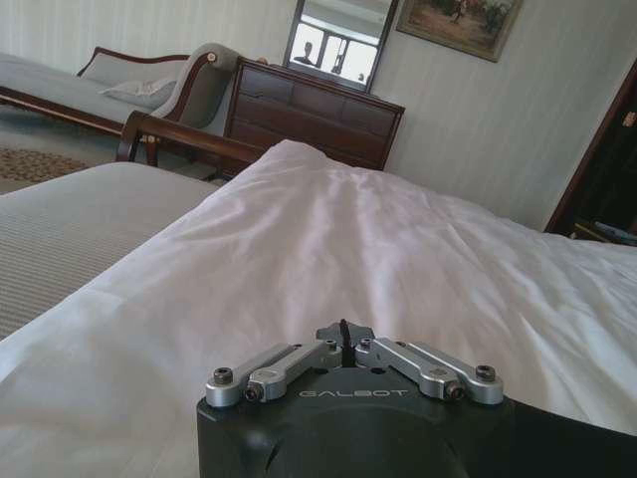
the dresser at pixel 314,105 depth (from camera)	263 cm
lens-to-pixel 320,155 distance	125 cm
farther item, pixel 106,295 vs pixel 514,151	pixel 514,151
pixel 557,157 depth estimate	313 cm
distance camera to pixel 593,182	304 cm
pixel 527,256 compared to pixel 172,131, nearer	pixel 527,256
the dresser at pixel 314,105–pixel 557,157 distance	202 cm
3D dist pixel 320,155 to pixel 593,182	279 cm
